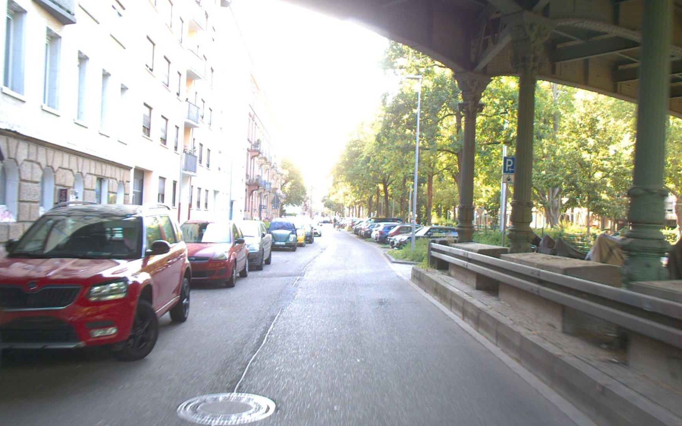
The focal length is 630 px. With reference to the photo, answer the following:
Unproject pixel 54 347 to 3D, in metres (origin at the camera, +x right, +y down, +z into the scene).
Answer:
(-2.68, 1.20, 5.87)

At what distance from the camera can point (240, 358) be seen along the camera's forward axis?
6.95 metres

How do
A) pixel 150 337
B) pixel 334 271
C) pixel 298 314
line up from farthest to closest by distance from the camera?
pixel 334 271
pixel 298 314
pixel 150 337

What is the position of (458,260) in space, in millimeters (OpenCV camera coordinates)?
(2337, 900, 12535)

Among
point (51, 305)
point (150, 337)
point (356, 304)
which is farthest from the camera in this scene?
point (356, 304)

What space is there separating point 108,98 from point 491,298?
647 inches

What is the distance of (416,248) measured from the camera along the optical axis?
26.0 metres

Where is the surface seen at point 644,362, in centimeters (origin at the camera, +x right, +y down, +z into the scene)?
(251, 118, 519)

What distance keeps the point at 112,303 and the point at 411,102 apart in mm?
23107

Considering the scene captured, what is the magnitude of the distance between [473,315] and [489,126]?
1986 cm

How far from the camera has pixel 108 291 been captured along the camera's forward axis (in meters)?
6.33

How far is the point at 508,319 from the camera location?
26.3ft

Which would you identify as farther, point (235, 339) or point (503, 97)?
point (503, 97)

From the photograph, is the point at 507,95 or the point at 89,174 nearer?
the point at 89,174

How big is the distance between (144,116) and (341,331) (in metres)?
20.2

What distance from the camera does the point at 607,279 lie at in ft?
22.8

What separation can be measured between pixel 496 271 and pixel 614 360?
4.12 metres

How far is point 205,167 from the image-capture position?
42.2 metres

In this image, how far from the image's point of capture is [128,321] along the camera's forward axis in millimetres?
6230

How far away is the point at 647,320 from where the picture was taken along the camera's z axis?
200 inches

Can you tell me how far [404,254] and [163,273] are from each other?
1874 cm

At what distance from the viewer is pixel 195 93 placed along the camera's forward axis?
3713 cm

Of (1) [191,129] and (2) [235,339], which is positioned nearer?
(2) [235,339]
